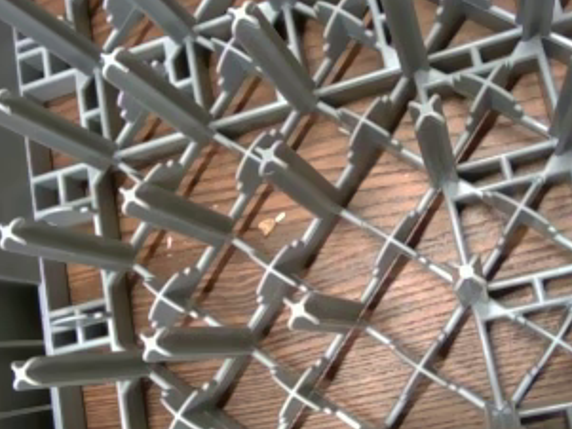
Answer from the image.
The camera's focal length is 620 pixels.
Please report the distance between the lens and point (329, 378). Answer in cm.
From the viewpoint of this photo, point (329, 378) is 27.9 centimetres away.
Quick check: how far is point (396, 150) from point (6, 38)? Answer in cm.
As the crow flies, point (396, 150) to point (6, 38) is 22.3 centimetres.
Find the depth of point (396, 150). Answer in cm.
The estimated depth of point (396, 150) from the camera is 27.4 centimetres.
distance camera point (223, 31)
Answer in cm.
From the lens, point (223, 31) is about 31.7 centimetres away.
In terms of distance from the camera, does point (384, 262) exceed point (2, 80)?
No.
